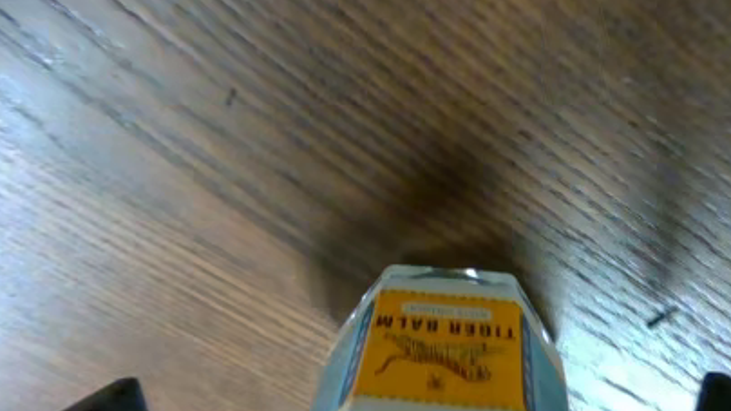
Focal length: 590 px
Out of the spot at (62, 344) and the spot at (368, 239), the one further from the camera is the spot at (62, 344).
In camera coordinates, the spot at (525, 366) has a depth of 83 mm.
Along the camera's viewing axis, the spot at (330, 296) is 111 mm out.
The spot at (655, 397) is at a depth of 109 mm.
